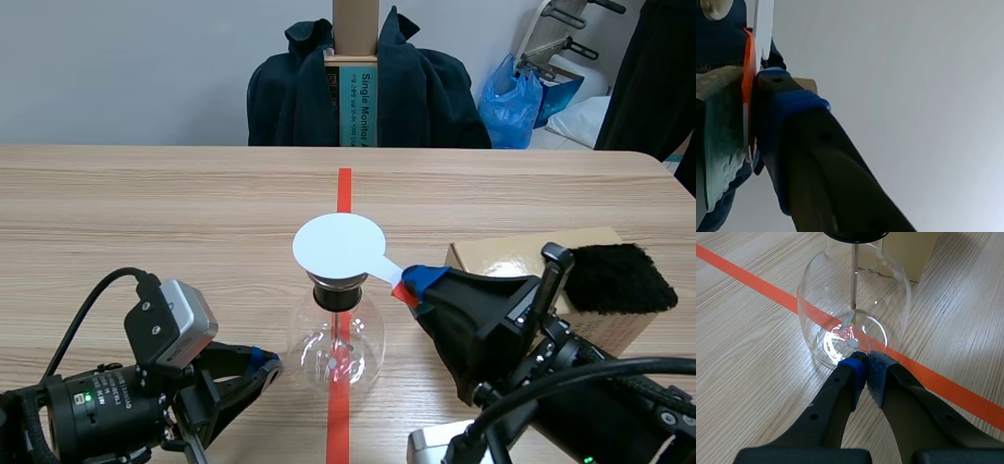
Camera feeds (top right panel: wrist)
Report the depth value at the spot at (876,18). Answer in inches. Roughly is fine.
around 43 in
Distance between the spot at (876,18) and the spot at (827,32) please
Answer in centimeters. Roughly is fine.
around 13 cm
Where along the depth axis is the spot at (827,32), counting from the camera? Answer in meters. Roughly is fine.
around 1.10 m
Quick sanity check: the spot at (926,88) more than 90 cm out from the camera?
yes
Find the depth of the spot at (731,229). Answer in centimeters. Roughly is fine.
around 164 cm
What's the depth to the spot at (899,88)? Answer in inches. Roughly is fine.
around 48 in
